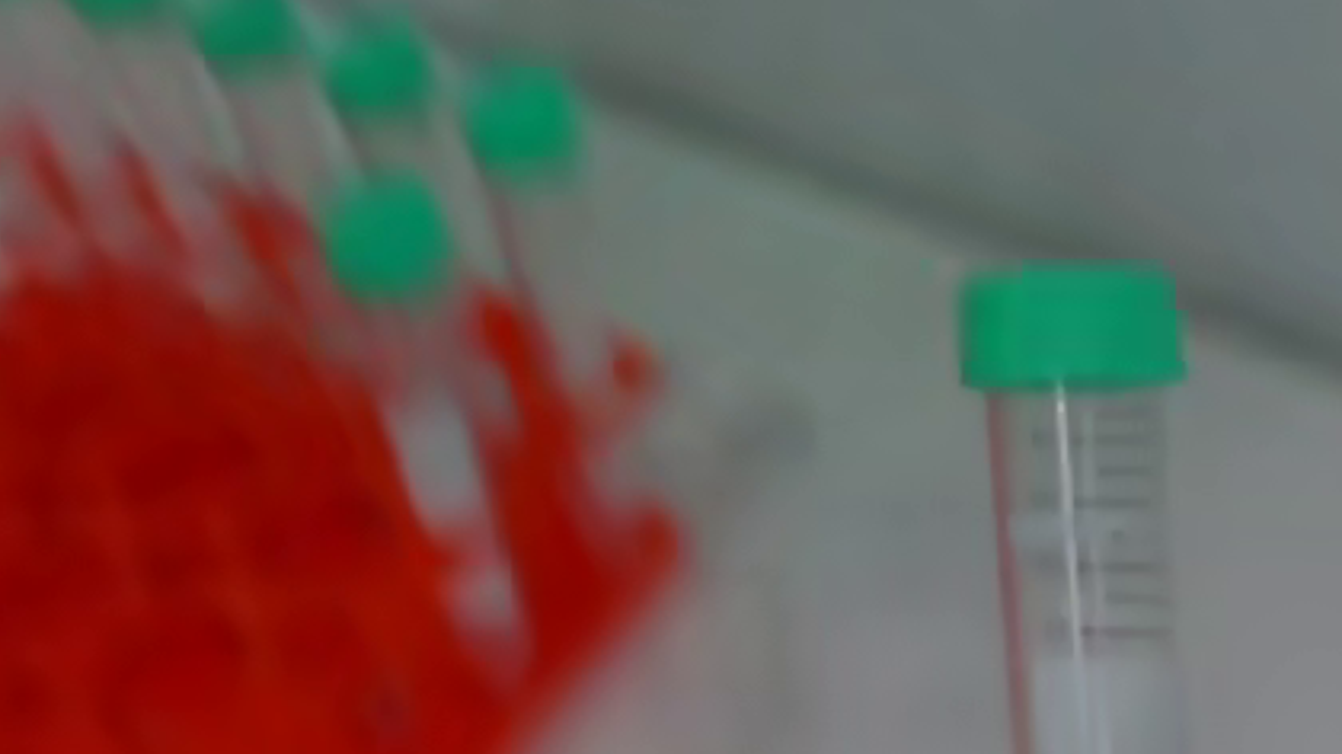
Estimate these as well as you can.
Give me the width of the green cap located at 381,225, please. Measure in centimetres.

2.0 cm

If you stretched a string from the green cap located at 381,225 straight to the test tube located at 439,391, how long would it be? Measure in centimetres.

3.9 cm

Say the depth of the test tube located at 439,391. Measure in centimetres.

35.0 cm

